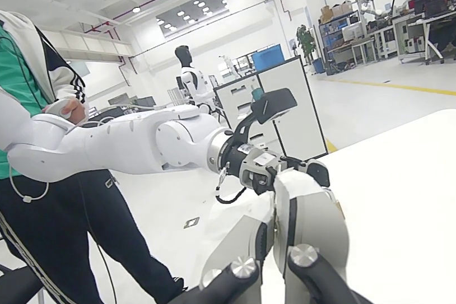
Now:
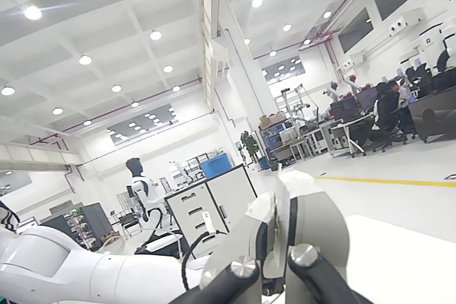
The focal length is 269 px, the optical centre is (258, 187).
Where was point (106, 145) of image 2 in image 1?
[156, 36]
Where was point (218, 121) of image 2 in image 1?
[273, 12]
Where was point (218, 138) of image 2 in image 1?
[271, 32]
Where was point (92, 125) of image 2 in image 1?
[141, 12]
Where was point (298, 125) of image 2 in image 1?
[366, 20]
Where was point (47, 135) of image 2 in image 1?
[99, 23]
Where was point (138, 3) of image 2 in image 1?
out of view
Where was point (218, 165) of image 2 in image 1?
[271, 58]
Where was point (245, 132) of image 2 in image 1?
[302, 27]
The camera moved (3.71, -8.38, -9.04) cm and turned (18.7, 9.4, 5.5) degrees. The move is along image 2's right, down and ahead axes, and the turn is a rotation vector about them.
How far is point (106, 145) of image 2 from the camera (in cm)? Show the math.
Match in image 1: (156, 36)
Lens distortion: too large to triangulate
Depth by eye ≈ 618.4 cm
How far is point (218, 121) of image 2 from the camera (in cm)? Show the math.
Match in image 1: (273, 12)
Lens distortion: small
With the camera's turn undone = (273, 12) rotated by (-18.7, -9.4, -5.5) degrees = (219, 119)
Parallax in y = 119 − 121 = -2 px, too small to triangulate
Depth by eye ≈ 659.8 cm
